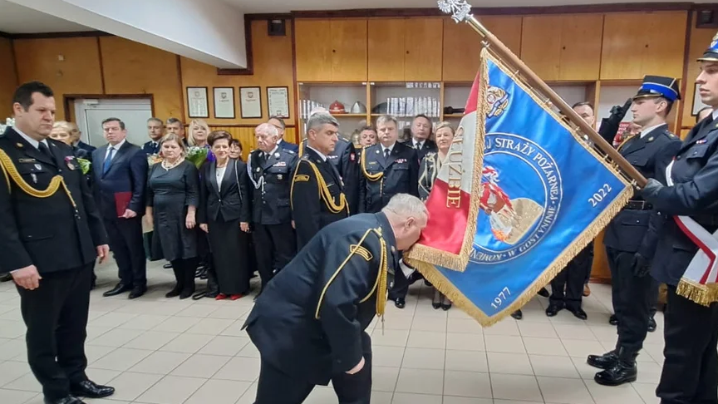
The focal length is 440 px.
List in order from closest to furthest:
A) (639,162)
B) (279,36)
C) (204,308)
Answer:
1. (639,162)
2. (204,308)
3. (279,36)

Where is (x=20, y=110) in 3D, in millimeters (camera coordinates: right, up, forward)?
(-1621, 436, 2401)

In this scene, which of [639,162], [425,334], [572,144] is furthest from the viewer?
[425,334]

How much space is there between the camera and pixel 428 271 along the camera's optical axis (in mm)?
1978

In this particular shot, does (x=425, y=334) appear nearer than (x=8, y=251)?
No

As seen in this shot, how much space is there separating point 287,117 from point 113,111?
2.80 meters

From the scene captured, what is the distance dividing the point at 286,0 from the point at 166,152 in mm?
2295

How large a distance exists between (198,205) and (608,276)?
4.27 meters

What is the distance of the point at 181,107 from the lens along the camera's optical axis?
21.2ft

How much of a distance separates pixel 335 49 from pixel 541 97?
3980 millimetres

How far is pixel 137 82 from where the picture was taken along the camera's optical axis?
6.60m

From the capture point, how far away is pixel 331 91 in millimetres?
6036

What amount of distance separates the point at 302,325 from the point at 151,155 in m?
3.76

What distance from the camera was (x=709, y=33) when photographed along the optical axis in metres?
4.51

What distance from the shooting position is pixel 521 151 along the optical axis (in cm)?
194

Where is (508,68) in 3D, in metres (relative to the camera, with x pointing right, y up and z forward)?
(0.70, 0.62, 1.98)

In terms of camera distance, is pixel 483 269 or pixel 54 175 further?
pixel 54 175

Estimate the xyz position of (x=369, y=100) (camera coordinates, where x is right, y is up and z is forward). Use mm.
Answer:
(165, 1249, 5495)

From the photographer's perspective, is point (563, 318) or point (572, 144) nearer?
point (572, 144)

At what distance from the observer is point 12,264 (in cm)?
225

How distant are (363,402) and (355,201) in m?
2.56

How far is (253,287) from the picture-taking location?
15.2ft

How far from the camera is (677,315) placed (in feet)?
5.76
